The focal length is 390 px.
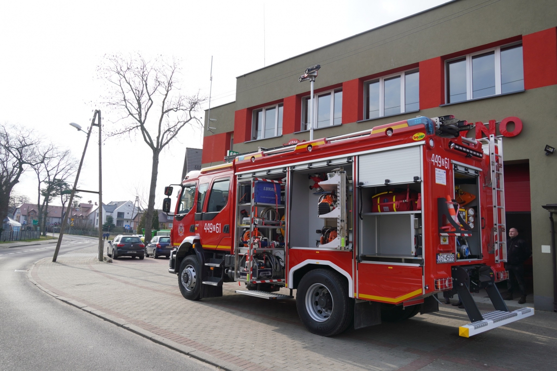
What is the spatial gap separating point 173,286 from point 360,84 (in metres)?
8.64

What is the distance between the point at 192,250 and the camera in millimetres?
9695

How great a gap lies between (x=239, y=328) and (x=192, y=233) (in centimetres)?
358

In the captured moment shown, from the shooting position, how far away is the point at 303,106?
48.8ft

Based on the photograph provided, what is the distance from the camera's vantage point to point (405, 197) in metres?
5.55

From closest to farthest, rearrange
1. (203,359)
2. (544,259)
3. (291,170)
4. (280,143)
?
(203,359) → (291,170) → (544,259) → (280,143)

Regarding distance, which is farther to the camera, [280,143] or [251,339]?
[280,143]

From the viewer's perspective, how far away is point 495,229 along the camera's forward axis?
6539mm

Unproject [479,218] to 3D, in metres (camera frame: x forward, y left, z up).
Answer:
(6.32, -3.22, -0.53)

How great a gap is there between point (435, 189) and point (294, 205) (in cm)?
270

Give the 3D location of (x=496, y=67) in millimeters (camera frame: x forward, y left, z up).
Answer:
(10055, -5568, 3020)

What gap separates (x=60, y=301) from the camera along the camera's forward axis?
905cm

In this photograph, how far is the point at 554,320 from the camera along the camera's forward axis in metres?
7.68

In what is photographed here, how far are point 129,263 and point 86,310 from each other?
1340cm

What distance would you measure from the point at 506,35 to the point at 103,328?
1093cm

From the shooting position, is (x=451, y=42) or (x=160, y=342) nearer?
(x=160, y=342)

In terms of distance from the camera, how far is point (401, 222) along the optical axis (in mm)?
5879

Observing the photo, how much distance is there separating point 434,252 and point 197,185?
21.0 ft

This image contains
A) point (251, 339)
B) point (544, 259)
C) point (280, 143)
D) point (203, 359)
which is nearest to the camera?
point (203, 359)

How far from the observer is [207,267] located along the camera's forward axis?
9.19 meters

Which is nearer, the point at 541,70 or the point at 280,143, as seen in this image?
the point at 541,70

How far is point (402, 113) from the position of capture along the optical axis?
11.7 m

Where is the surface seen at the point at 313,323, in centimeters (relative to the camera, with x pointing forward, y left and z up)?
(636, -57, -223)
